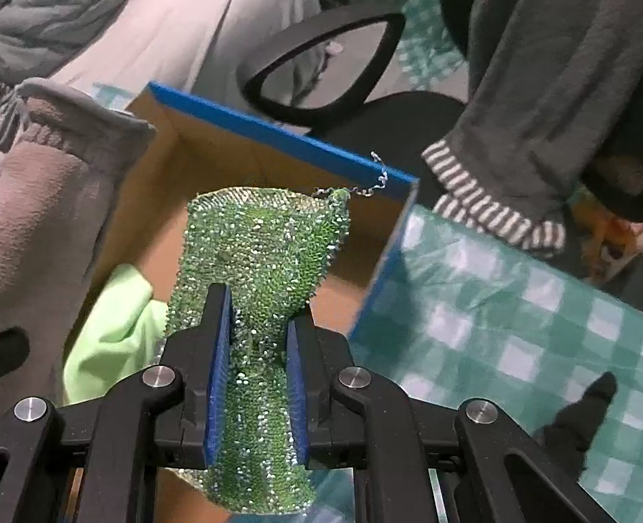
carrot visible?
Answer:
no
Do you see a lime-green garment anywhere?
Answer:
yes
distance from camera to the sparkly green cloth? A rough figure will do. (Use "None" if it's out of view.)
Answer:
~128 mm
